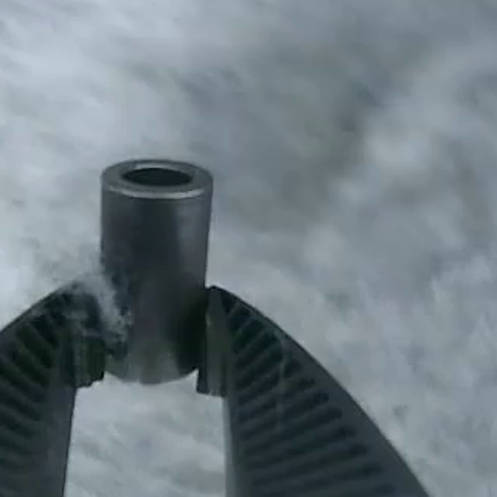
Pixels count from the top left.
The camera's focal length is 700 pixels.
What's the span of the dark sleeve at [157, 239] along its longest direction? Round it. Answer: 4 centimetres
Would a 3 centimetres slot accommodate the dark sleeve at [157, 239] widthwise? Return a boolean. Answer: True
